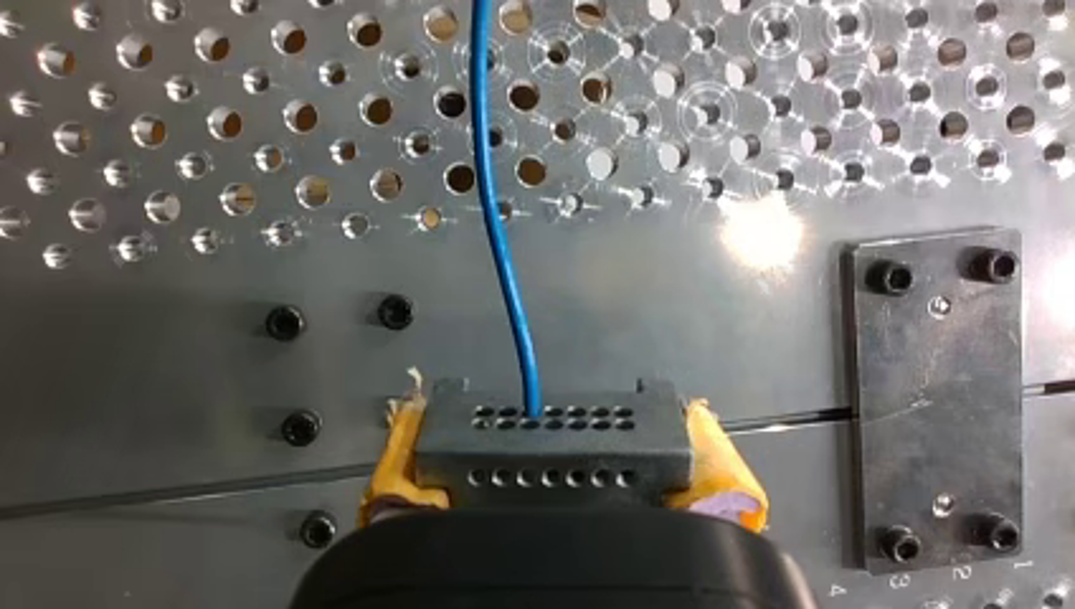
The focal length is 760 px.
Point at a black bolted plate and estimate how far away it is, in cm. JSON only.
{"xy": [936, 392], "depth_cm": 22.4}
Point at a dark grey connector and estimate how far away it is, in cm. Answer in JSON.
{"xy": [559, 425], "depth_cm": 12.0}
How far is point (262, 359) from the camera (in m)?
0.215
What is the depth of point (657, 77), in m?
0.210
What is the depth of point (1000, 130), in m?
0.218
